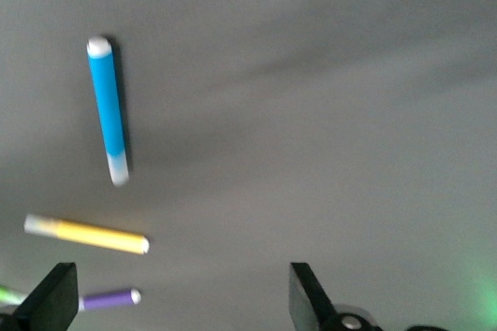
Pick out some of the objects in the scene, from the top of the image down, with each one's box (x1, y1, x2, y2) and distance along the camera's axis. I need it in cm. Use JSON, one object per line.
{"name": "blue marker", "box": [87, 37, 129, 186], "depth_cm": 22.4}
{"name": "yellow marker", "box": [24, 214, 150, 254], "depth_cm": 38.1}
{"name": "purple marker", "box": [79, 288, 141, 311], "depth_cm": 49.4}

